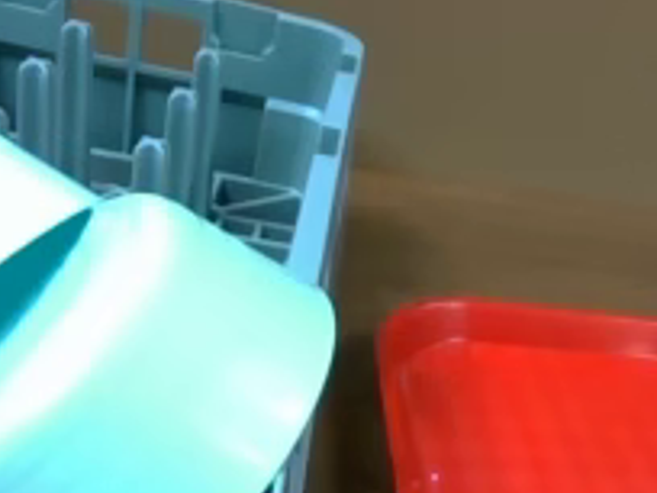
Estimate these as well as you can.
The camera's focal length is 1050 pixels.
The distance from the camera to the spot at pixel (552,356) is 46.7 centimeters.
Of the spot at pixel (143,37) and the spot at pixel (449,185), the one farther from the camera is the spot at pixel (449,185).
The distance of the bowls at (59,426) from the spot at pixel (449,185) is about 42.9 centimeters.
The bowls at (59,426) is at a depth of 21.1 centimeters.
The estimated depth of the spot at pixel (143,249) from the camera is 23.2 centimeters.
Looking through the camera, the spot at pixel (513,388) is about 43.9 centimeters away.
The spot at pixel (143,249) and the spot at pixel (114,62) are 27.0 centimeters apart.
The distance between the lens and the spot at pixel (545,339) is 47.2 centimeters.
